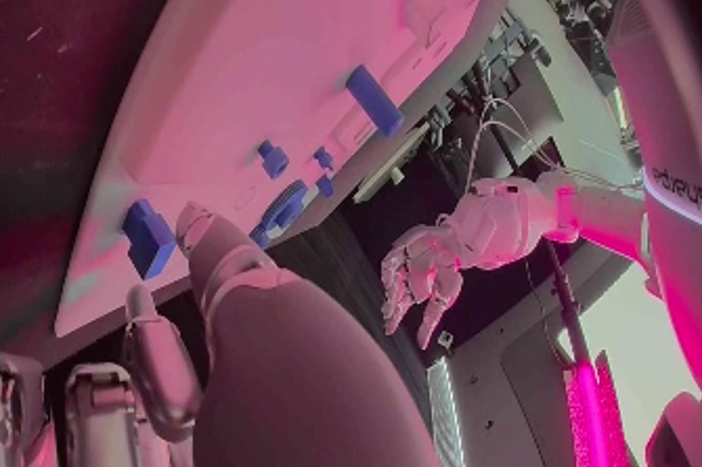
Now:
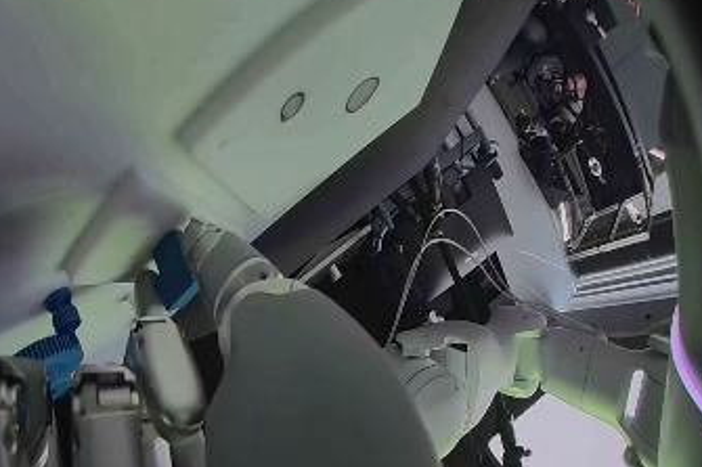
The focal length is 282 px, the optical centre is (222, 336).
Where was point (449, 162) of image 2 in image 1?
[495, 53]
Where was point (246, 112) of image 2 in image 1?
[402, 70]
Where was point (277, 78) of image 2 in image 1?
[413, 57]
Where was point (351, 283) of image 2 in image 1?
[411, 184]
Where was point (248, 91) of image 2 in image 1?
[404, 63]
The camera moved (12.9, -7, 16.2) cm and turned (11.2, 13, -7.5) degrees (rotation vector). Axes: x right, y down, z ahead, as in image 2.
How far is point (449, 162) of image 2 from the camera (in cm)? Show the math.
Match in image 1: (495, 53)
Lens distortion: too large to triangulate
Estimated depth ≈ 101.7 cm
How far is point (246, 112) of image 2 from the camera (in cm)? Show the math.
Match in image 1: (402, 70)
Lens distortion: too large to triangulate
Estimated depth ≈ 8.8 cm
